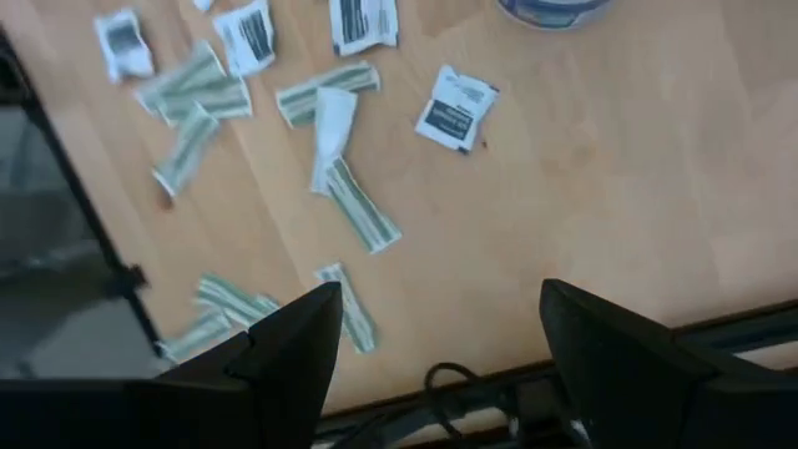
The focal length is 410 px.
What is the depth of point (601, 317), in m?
0.080
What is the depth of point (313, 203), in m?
0.358
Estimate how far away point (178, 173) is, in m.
0.380
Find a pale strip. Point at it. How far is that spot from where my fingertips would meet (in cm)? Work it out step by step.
Where the fingertips would meet: at (438, 295), depth ≈ 10.9 cm
Pale strip: at (378, 231), depth ≈ 35.0 cm
Forward = object depth - fingertip depth = 35.0 - 10.9 = 24.1 cm
Right of the fingertips ≈ -2.8 cm
Down from the fingertips ≈ -1.4 cm
Distance = sqrt(forward^2 + right^2 + down^2) = sqrt(24.1^2 + (-2.8)^2 + (-1.4)^2) = 24.3 cm
